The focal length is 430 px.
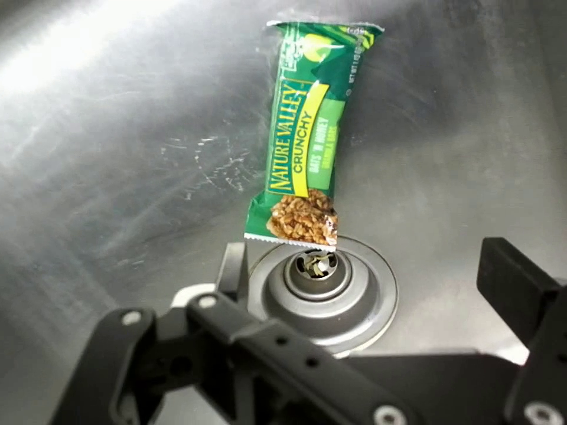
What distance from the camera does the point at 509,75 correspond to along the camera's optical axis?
0.243 metres

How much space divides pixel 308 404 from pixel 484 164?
0.235m

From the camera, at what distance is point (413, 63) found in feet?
0.791

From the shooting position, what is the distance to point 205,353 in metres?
0.109

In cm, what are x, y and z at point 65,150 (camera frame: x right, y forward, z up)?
(-13.2, 25.9, 3.7)

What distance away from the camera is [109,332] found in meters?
0.102

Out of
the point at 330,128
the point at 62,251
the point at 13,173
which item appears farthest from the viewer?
the point at 62,251

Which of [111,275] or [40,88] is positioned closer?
[40,88]

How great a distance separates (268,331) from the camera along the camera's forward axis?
0.095 metres

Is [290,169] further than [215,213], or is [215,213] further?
[215,213]

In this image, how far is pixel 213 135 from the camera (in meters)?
0.258

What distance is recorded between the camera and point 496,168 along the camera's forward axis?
0.886 feet

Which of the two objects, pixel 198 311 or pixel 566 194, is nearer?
pixel 198 311

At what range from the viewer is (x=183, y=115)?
0.252 meters

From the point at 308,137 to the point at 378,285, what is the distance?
5.58 inches

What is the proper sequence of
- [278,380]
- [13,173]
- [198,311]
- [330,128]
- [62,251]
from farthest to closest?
[62,251]
[13,173]
[330,128]
[198,311]
[278,380]

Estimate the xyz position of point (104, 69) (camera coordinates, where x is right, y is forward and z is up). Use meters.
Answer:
(-0.100, 0.238, 0.080)

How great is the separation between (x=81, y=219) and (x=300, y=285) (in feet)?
0.548

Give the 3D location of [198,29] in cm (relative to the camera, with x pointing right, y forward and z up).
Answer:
(-4.6, 23.0, 9.8)

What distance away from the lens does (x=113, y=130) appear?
0.835 feet

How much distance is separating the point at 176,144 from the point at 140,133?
0.072ft

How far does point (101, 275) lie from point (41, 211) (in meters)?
0.059

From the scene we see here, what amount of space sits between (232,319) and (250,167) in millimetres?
173
